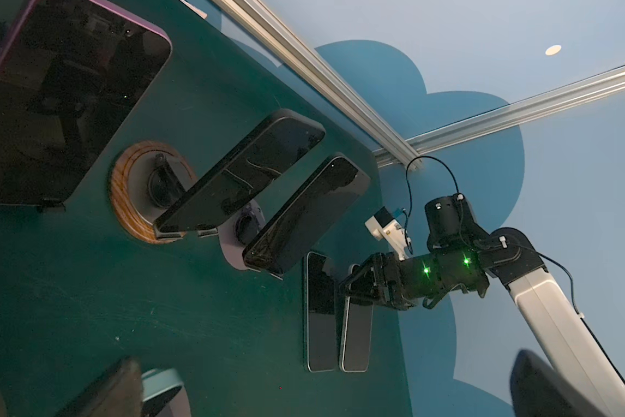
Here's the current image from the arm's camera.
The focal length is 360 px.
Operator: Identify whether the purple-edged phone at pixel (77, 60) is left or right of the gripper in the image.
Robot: The answer is left.
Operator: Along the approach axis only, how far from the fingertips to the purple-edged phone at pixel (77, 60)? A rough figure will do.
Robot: 13 centimetres in the pointing direction.
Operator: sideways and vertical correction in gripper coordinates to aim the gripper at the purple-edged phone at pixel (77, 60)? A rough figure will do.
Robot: Move 13 centimetres left and 5 centimetres up.
